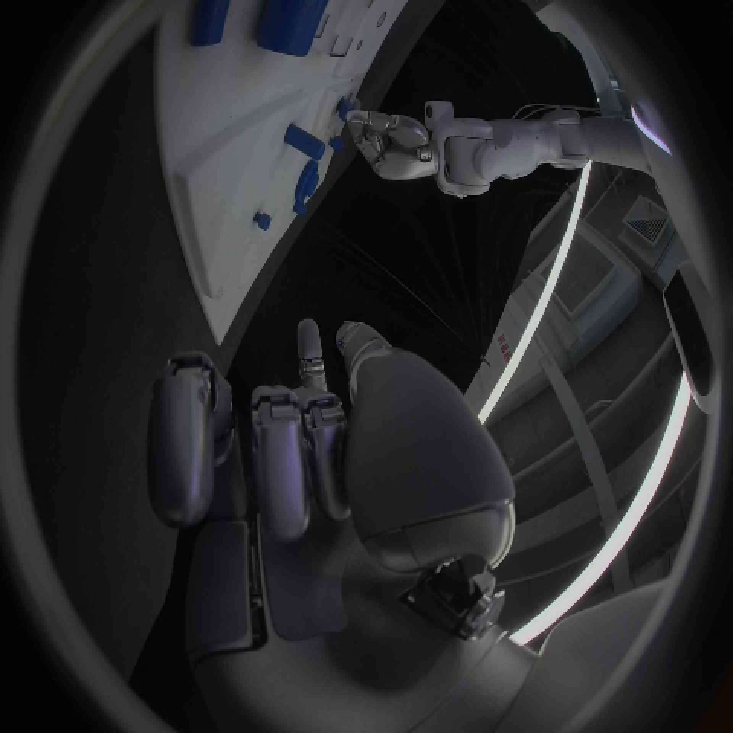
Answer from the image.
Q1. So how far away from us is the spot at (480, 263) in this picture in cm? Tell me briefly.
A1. I'd estimate 91 cm.

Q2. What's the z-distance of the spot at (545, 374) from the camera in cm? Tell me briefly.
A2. About 173 cm from the camera.

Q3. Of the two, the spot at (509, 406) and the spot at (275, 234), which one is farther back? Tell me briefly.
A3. The more distant is the spot at (509, 406).

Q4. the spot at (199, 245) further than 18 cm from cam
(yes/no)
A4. no

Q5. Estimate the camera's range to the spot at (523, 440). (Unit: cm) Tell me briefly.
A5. About 193 cm.

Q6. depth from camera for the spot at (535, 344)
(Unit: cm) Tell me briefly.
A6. Roughly 190 cm.

